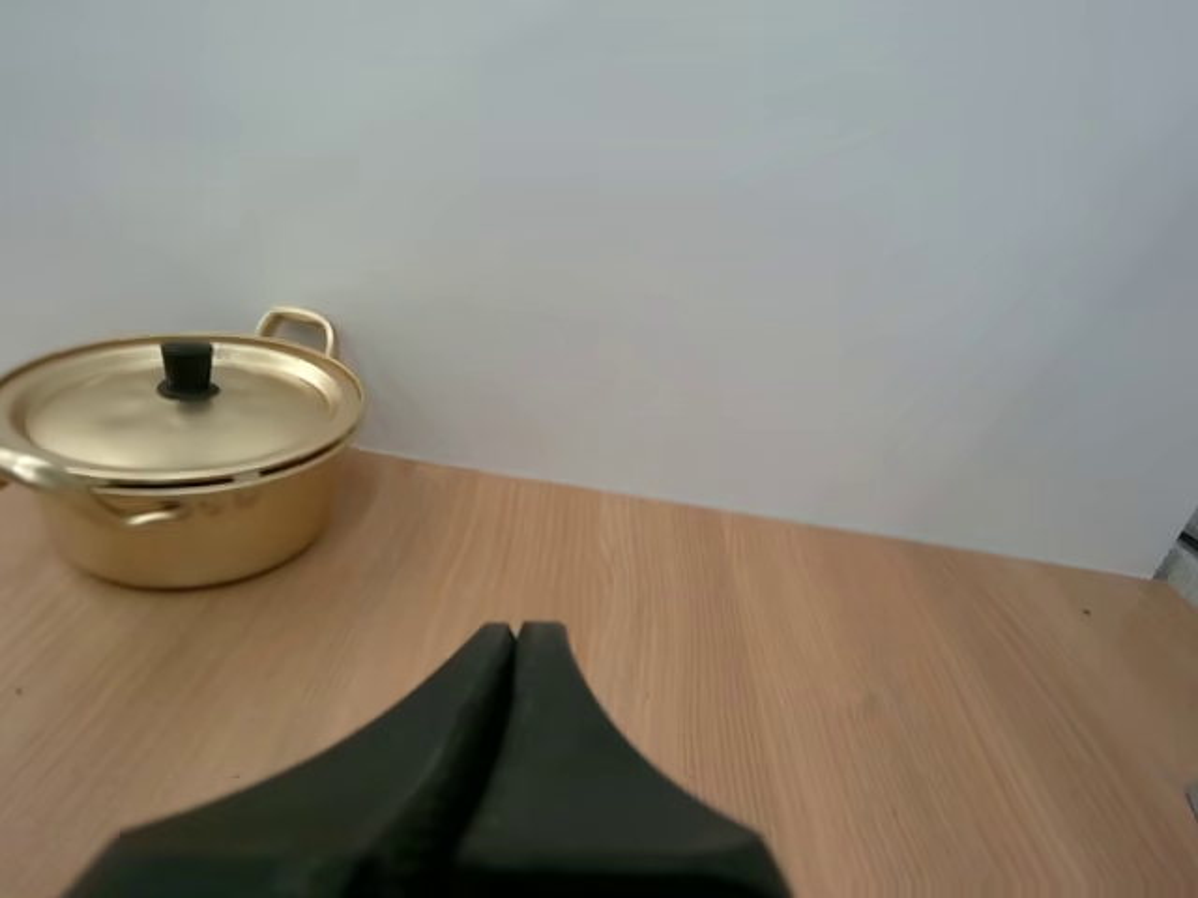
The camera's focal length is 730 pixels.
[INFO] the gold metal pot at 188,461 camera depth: 0.31 m
